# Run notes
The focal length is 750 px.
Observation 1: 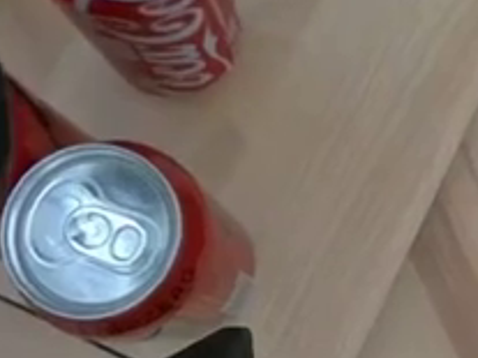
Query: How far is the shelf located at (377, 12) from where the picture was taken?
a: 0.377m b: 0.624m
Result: a
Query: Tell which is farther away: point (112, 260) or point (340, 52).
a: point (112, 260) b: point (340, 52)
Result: b
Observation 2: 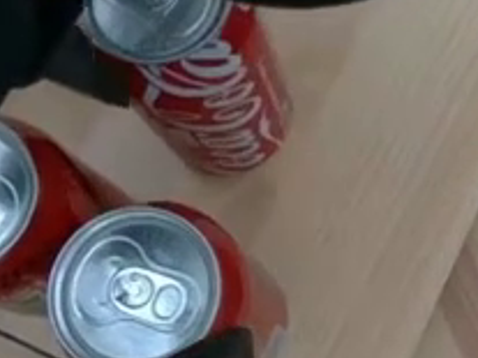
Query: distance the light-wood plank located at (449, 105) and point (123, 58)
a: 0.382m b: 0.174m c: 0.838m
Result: b
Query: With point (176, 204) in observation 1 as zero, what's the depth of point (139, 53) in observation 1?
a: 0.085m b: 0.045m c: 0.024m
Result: a
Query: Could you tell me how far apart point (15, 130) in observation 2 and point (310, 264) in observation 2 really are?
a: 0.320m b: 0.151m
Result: b
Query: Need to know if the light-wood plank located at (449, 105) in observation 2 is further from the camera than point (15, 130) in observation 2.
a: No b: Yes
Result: b
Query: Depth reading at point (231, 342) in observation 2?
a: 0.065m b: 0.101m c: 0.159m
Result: b
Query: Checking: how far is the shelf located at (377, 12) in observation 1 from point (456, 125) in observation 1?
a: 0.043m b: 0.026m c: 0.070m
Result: c
